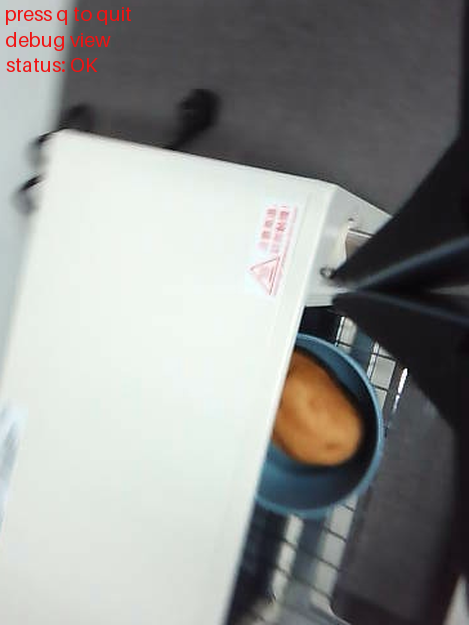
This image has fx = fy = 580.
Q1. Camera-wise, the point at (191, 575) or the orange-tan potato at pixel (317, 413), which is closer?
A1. the point at (191, 575)

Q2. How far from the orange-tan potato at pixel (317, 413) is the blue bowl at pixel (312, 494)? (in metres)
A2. 0.055 metres

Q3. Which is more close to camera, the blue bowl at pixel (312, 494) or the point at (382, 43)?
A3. the blue bowl at pixel (312, 494)

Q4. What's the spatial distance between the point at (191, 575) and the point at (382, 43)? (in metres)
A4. 0.436 metres

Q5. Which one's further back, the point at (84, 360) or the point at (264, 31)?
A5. the point at (264, 31)

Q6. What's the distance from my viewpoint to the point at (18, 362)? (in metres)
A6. 0.382 metres

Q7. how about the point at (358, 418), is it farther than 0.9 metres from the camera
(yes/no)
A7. no

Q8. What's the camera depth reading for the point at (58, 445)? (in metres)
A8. 0.369 metres

